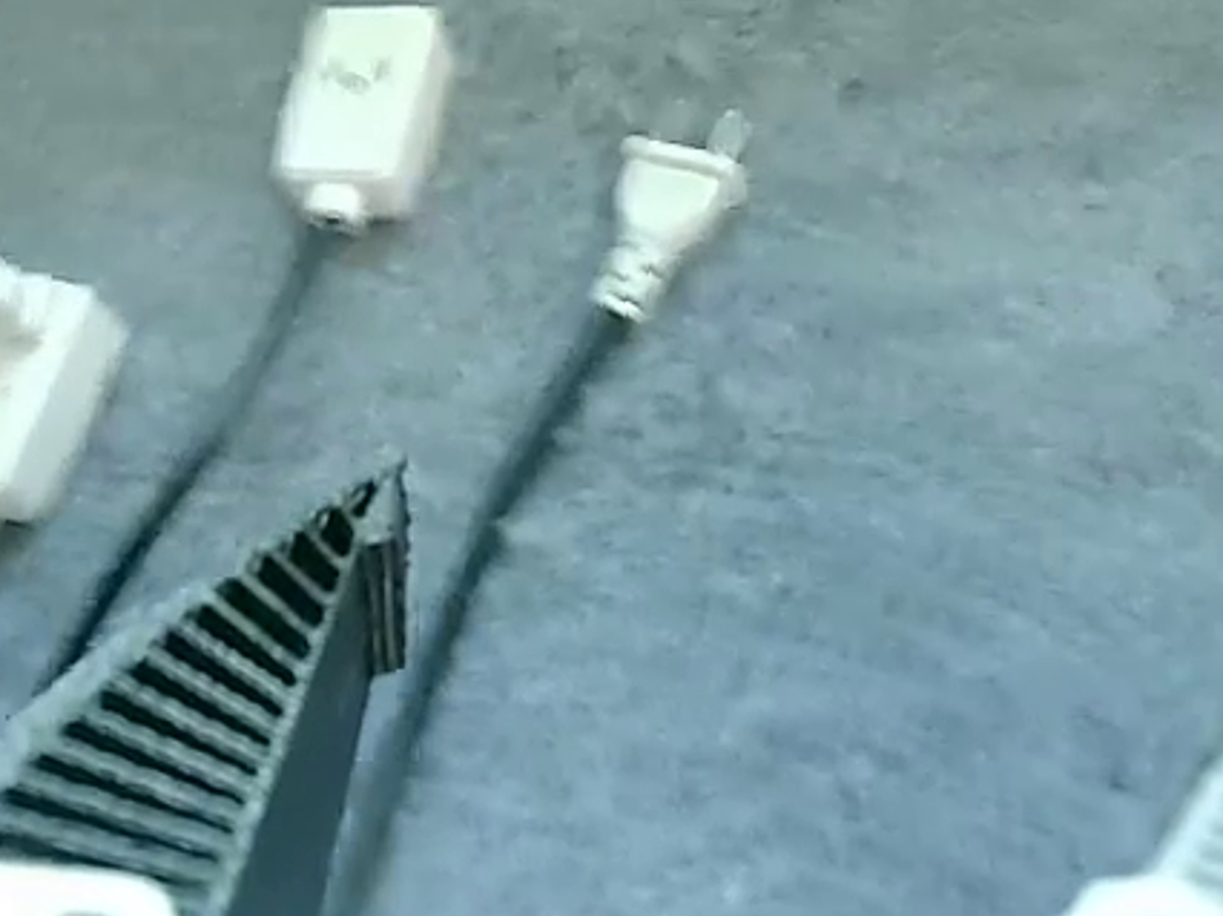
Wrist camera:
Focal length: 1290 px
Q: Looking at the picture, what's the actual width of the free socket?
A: 0.035 m
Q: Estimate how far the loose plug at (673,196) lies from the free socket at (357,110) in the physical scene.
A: 0.071 m
